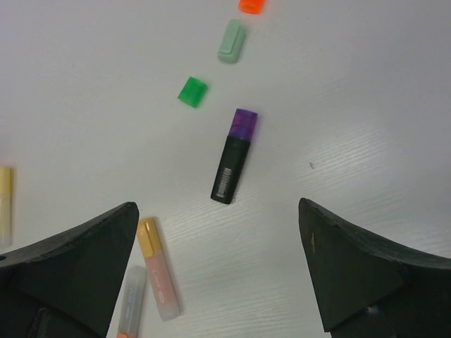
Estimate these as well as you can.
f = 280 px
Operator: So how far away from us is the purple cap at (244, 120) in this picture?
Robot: 301 millimetres
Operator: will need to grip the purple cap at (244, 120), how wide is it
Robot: 24 millimetres
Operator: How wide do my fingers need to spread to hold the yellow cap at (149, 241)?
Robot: 23 millimetres
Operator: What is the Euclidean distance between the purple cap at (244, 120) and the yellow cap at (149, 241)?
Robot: 174 millimetres
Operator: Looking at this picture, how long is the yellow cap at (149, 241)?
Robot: 42 millimetres
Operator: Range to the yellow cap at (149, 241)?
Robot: 319 millimetres
